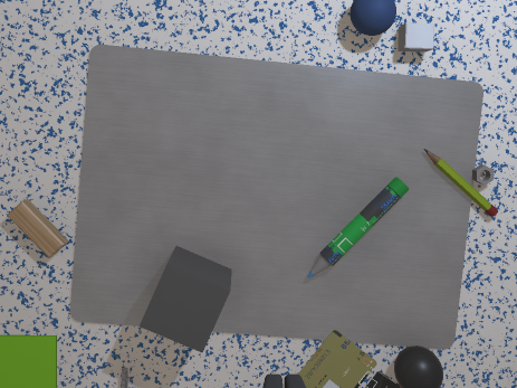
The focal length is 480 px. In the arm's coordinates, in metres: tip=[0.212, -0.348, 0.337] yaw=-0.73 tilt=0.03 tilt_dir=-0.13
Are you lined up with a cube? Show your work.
Cube: at (188, 299)
Going straight down, the gripper lands at: (255, 200)
Offset right in the image ≈ -0.054 m
Offset up in the image ≈ -0.071 m
Image right, in the arm's axes = (cos(yaw), sin(yaw)) = (cos(-0.73), sin(-0.73)) = (0.745, -0.667)
Image up, in the arm's axes = (-sin(yaw), cos(yaw)) = (0.667, 0.745)
Move = offset right × image right + offset up × image up = -0.054 × (0.745, -0.667) + (-0.071) × (0.667, 0.745) = (-0.088, -0.017) m
Goal = tip + move = (0.212, -0.348) + (-0.088, -0.017) = (0.124, -0.365) m
Length of the move = √((-0.088)² + (-0.017)²) = 0.090 m
Lined up (within 0.02 m)? 0.090 ≥ 0.02, so no
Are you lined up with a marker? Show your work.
Marker: at (360, 225)
Going straight down, the gripper lands at: (255, 200)
Offset right in the image ≈ 0.095 m
Offset up in the image ≈ -0.017 m
Image right, in the arm's axes = (cos(yaw), sin(yaw)) = (cos(-0.73), sin(-0.73)) = (0.745, -0.667)
Image up, in the arm's axes = (-sin(yaw), cos(yaw)) = (0.667, 0.745)
Move = offset right × image right + offset up × image up = 0.095 × (0.745, -0.667) + (-0.017) × (0.667, 0.745) = (0.059, -0.076) m
Goal = tip + move = (0.212, -0.348) + (0.059, -0.076) = (0.271, -0.424) m
Length of the move = √(0.059² + (-0.076)²) = 0.096 m
Lined up (within 0.02 m)? 0.096 ≥ 0.02, so no
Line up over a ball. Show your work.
Ball: at (373, 11)
Going straight down, the gripper lands at: (255, 200)
Offset right in the image ≈ 0.095 m
Offset up in the image ≈ 0.168 m
Image right, in the arm's axes = (cos(yaw), sin(yaw)) = (cos(-0.73), sin(-0.73)) = (0.745, -0.667)
Image up, in the arm's axes = (-sin(yaw), cos(yaw)) = (0.667, 0.745)
Move = offset right × image right + offset up × image up = 0.095 × (0.745, -0.667) + 0.168 × (0.667, 0.745) = (0.183, 0.062) m
Goal = tip + move = (0.212, -0.348) + (0.183, 0.062) = (0.395, -0.286) m
Length of the move = √(0.183² + 0.062²) = 0.193 m
Already lined up (within 0.02 m)? 0.193 ≥ 0.02, so no
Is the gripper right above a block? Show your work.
Block: at (37, 227)
Going straight down, the gripper lands at: (255, 200)
Offset right in the image ≈ -0.193 m
Offset up in the image ≈ -0.025 m
Image right, in the arm's axes = (cos(yaw), sin(yaw)) = (cos(-0.73), sin(-0.73)) = (0.745, -0.667)
Image up, in the arm's axes = (-sin(yaw), cos(yaw)) = (0.667, 0.745)
Move = offset right × image right + offset up × image up = -0.193 × (0.745, -0.667) + (-0.025) × (0.667, 0.745) = (-0.160, 0.110) m
Goal = tip + move = (0.212, -0.348) + (-0.160, 0.110) = (0.052, -0.238) m
Length of the move = √((-0.160)² + 0.110²) = 0.194 m
Lined up (within 0.02 m)? 0.194 ≥ 0.02, so no
